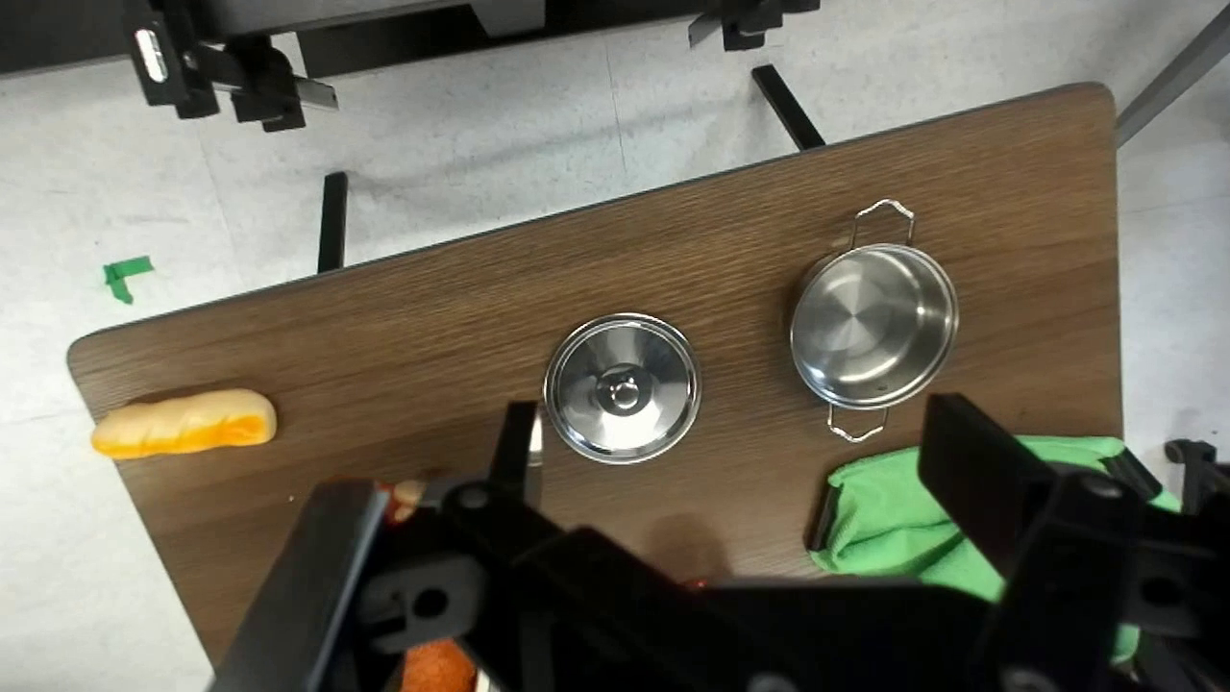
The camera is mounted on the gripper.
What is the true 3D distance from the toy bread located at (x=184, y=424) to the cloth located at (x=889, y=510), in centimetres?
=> Around 44.8 centimetres
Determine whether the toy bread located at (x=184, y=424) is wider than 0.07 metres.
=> No
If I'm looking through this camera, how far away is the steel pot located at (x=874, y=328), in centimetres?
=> Around 44.6 centimetres
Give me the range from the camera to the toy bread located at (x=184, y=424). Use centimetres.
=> Around 41.4 centimetres
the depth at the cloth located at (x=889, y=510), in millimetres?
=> Around 479 millimetres
